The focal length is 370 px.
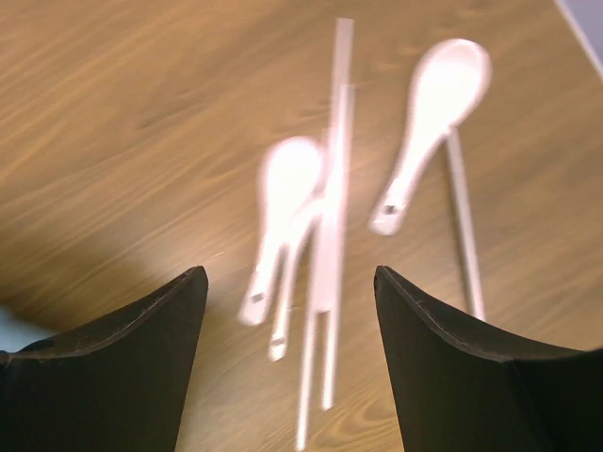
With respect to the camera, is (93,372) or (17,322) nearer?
(93,372)

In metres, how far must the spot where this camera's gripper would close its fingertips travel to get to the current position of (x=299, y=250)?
0.117

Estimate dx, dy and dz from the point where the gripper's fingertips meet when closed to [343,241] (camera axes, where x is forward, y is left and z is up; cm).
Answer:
(11.8, -3.4, 1.0)

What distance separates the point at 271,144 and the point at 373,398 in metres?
0.199

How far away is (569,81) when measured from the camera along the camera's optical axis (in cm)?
26.3

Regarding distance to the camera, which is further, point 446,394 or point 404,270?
point 404,270

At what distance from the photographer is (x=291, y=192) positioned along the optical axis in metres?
0.252

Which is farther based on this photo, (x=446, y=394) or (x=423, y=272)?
(x=423, y=272)

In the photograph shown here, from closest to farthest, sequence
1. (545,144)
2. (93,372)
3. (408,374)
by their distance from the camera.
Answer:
(93,372)
(408,374)
(545,144)

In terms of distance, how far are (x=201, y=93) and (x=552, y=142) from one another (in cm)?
25.7

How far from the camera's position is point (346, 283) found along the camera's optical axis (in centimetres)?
26.7

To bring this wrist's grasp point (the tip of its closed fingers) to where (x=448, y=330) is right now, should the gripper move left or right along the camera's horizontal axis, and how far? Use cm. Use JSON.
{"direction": "right", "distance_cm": 3.8}

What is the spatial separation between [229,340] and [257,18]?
237mm

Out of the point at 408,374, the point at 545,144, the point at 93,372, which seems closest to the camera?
the point at 93,372

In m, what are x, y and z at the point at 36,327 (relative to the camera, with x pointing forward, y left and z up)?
(0.272, 0.200, -0.074)

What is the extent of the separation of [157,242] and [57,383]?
0.220 metres

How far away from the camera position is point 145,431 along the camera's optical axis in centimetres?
9.3

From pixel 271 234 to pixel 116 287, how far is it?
12.3cm

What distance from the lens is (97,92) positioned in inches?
10.70

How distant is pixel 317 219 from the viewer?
0.265 meters

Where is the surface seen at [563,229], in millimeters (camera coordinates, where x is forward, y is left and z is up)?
(263, -187, -1)

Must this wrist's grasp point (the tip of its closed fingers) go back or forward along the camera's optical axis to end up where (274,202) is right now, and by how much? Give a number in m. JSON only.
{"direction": "forward", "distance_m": 0.105}

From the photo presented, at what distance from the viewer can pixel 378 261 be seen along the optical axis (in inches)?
10.50

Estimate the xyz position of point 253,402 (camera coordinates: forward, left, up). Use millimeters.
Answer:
(269, 37, -128)

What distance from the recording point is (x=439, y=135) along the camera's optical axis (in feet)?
0.846

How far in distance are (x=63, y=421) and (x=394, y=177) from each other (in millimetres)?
239

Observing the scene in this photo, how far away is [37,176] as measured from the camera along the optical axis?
273mm
